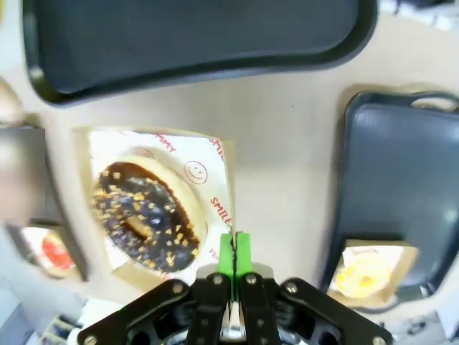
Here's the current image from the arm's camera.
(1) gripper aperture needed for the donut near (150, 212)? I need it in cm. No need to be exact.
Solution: Around 8 centimetres.
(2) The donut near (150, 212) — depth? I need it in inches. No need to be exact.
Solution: Around 6 inches.
